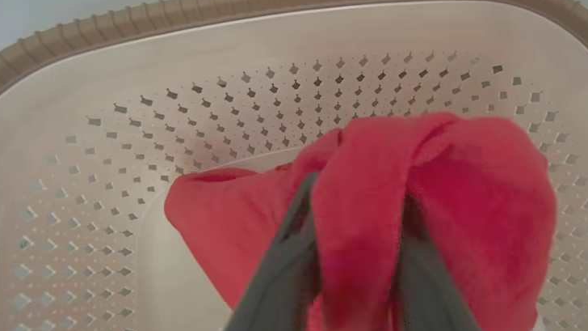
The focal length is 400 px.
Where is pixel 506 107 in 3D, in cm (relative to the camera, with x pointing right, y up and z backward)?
(11.0, 3.0, -19.0)

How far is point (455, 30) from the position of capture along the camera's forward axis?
181 millimetres

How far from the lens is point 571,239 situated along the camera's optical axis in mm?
166

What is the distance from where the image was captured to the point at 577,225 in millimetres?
163

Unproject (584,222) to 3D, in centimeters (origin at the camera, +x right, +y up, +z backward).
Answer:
(12.9, -2.6, -15.9)

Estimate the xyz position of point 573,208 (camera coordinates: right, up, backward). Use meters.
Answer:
(0.127, -0.020, -0.164)

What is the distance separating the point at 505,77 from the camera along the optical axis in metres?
0.185

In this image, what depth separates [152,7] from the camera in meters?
0.174

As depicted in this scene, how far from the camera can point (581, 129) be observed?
157 millimetres

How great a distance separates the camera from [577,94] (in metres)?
0.157

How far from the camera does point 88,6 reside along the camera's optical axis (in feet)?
0.689

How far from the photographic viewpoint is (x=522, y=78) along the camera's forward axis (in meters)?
0.177
